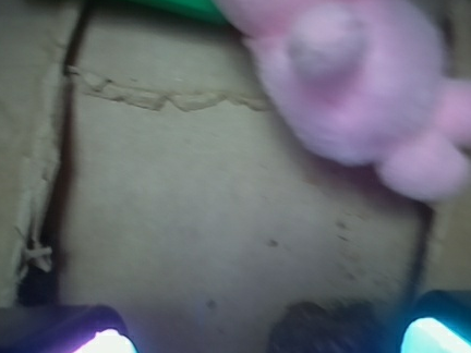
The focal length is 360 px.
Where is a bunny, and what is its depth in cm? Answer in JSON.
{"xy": [350, 59], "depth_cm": 5.9}
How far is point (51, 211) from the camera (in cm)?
10.5
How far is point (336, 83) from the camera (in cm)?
6.4
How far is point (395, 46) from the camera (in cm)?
6.7
